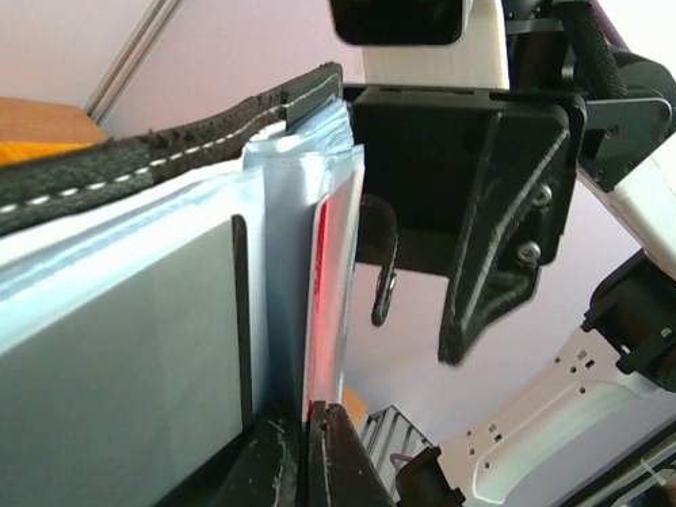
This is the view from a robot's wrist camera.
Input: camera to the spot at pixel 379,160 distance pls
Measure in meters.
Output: Roughly 0.187 meters.
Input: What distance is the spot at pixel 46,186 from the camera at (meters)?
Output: Somewhere near 0.050 meters.
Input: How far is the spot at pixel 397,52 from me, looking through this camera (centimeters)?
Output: Close to 18.5 centimeters.
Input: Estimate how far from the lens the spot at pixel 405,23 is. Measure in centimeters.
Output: Somewhere near 16.7 centimeters.
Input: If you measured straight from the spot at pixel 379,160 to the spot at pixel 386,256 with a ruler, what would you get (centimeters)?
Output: Just about 4.0 centimeters.
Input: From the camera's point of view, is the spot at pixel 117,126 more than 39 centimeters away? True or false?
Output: True.
